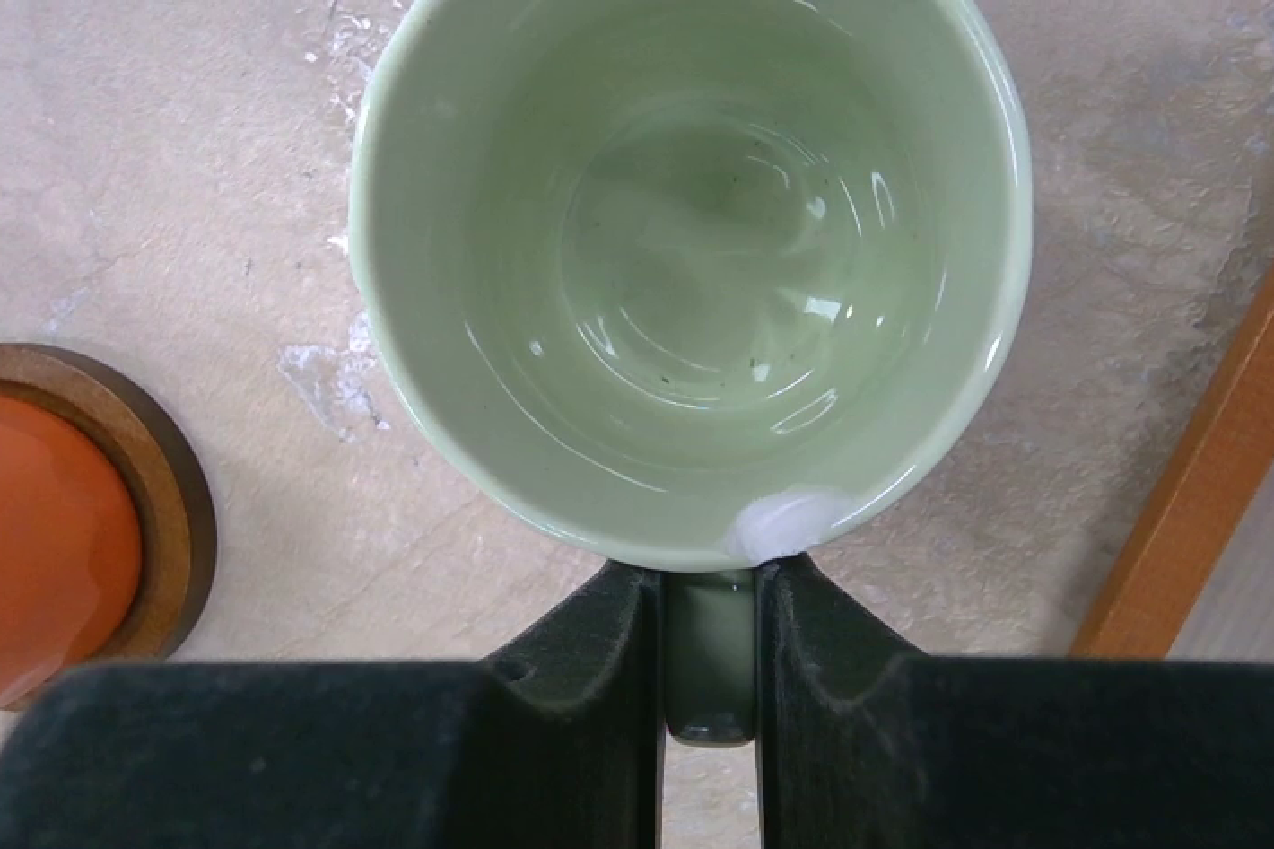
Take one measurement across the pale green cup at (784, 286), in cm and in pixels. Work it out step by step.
Actual size: about 8.7 cm
Edge pixels: (359, 286), (1025, 286)
Size in the image = 1025 - 359 = 666 px
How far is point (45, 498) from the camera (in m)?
0.192
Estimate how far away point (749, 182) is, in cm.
17.4
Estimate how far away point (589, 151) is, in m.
0.155
